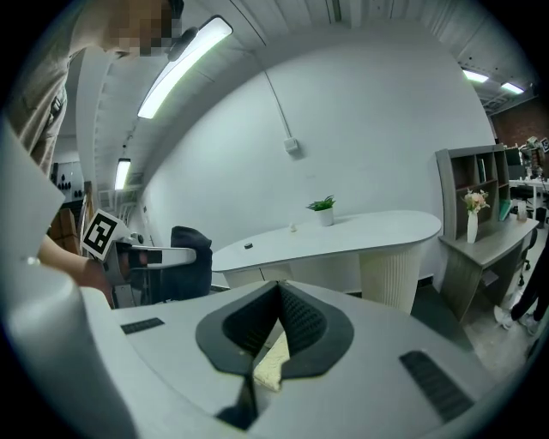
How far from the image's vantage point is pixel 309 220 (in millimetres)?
950

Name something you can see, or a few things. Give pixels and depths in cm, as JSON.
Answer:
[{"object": "little potted plant", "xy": [323, 205], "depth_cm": 68.5}]

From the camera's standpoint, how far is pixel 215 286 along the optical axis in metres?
1.669

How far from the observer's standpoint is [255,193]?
1075 mm

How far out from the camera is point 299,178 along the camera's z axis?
0.910 metres

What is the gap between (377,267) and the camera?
1.378ft

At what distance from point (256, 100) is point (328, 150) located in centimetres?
78.4

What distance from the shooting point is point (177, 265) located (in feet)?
0.497

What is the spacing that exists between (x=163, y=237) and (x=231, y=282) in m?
2.536

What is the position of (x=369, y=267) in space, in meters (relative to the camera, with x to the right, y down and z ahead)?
(0.381, 0.199, 0.456)

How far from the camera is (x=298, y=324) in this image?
0.075 metres

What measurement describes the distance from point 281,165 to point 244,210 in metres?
0.519

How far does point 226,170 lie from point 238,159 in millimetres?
158

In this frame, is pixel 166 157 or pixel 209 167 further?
pixel 166 157

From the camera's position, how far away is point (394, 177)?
26.07 inches

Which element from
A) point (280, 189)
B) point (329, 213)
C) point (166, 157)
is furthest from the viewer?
point (166, 157)

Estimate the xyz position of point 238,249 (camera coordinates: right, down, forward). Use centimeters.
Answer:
(-24.5, 18.8, 78.3)

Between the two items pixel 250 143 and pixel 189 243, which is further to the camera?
pixel 250 143
